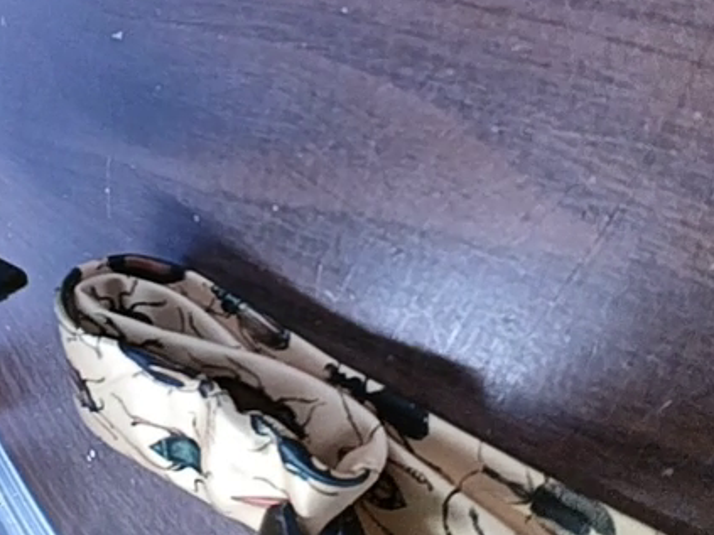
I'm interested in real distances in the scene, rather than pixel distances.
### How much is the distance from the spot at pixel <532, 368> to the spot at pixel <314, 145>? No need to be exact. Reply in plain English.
2 inches

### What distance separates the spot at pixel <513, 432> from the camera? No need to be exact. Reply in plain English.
The depth is 3 inches.

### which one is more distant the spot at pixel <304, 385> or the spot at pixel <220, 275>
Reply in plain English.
The spot at pixel <220, 275> is the more distant one.

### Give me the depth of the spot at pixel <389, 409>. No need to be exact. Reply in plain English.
Maybe 4 inches.

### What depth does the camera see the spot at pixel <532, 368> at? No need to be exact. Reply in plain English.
Maybe 3 inches.

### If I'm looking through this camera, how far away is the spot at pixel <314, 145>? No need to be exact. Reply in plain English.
Its depth is about 4 inches.

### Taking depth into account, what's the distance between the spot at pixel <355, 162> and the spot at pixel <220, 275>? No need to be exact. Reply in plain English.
About 2 inches.

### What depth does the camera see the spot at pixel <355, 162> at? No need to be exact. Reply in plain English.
Its depth is about 4 inches.

